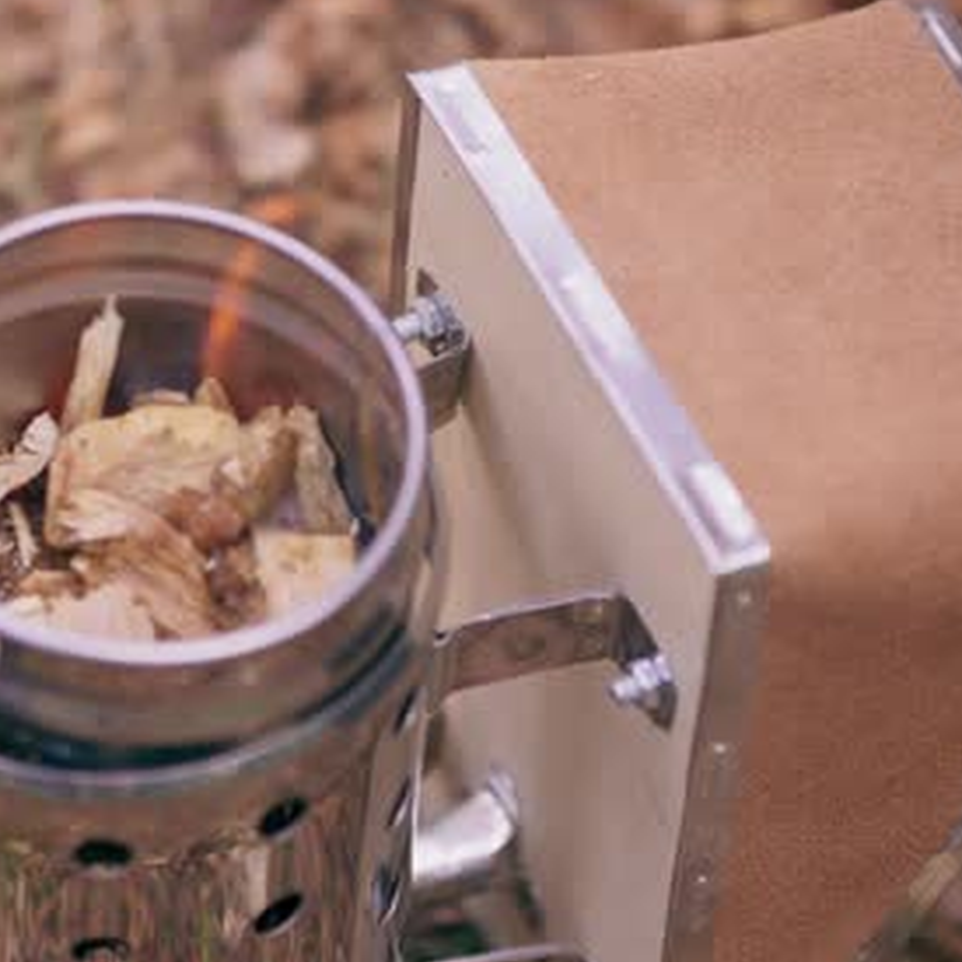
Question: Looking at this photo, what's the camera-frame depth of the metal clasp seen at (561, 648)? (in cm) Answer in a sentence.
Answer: The distance between the lens and the metal clasp seen at (561, 648) is 69.8 centimeters.

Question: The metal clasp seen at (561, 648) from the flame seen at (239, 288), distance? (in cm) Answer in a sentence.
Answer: A straight line from the metal clasp seen at (561, 648) to the flame seen at (239, 288) would be 8.9 centimeters long.

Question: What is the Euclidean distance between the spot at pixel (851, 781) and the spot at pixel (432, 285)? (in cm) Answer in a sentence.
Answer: The distance from the spot at pixel (851, 781) to the spot at pixel (432, 285) is 12.7 centimeters.

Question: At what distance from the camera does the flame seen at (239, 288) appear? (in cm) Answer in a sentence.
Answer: The range from the camera to the flame seen at (239, 288) is 69.4 centimeters.

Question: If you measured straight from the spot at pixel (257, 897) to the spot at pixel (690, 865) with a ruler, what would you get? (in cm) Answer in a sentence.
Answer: The straight-line distance between the spot at pixel (257, 897) and the spot at pixel (690, 865) is 9.1 centimeters.

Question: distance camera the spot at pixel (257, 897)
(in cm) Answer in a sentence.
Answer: The camera is separated from the spot at pixel (257, 897) by 67.9 centimeters.

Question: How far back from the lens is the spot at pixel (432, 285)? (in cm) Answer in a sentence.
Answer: The picture puts the spot at pixel (432, 285) at a depth of 75.2 centimeters.

